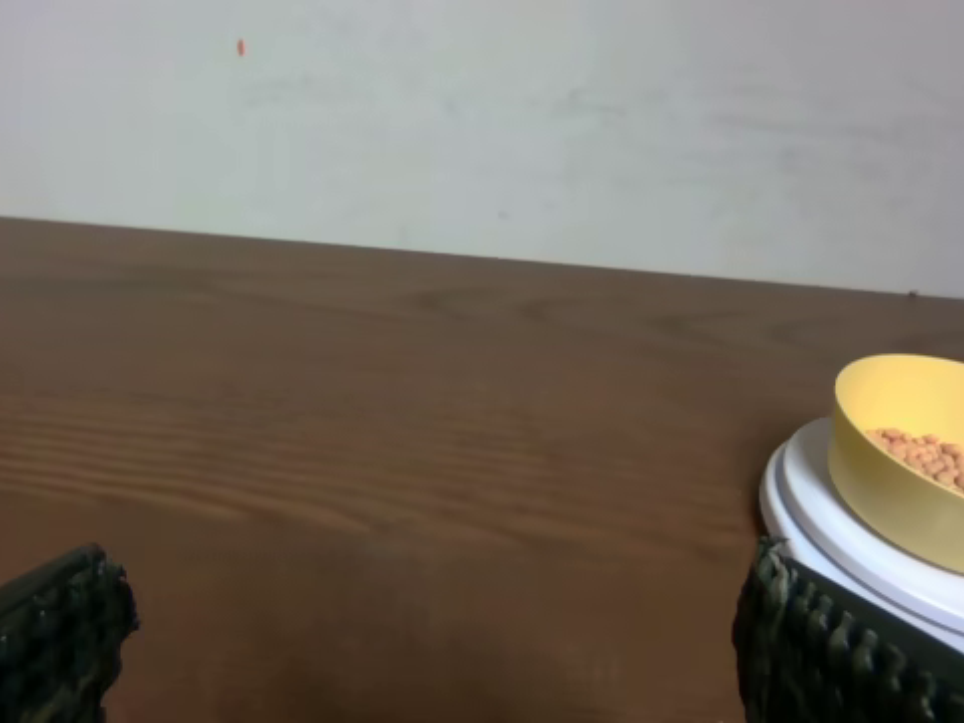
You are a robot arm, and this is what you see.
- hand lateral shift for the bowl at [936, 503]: Right: 7.7 in
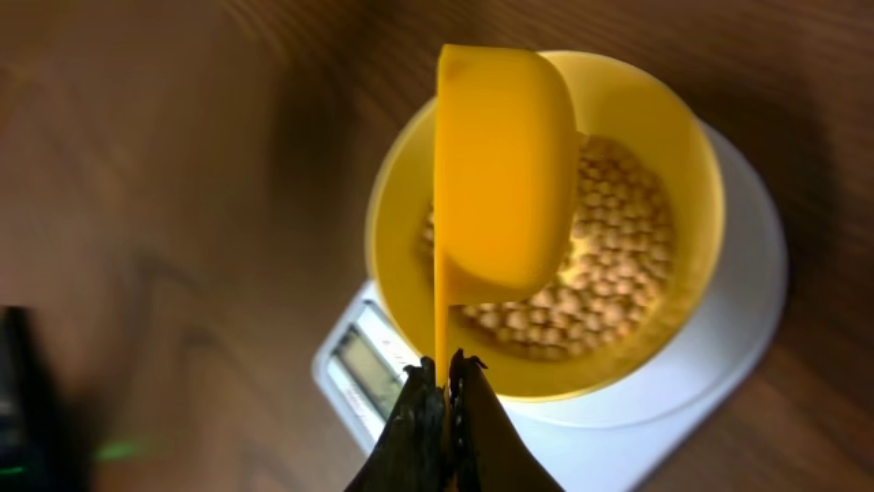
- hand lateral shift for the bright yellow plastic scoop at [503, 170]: Right: 0.6 in
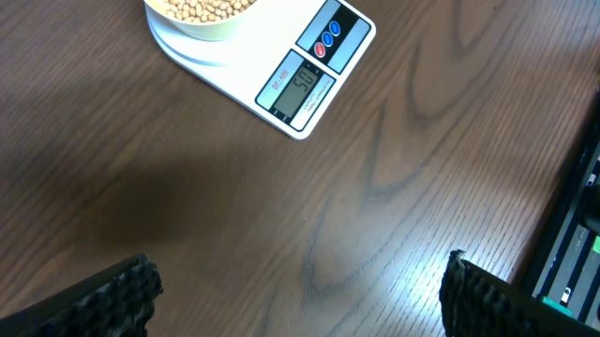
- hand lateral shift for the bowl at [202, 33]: Left: 3.4 in
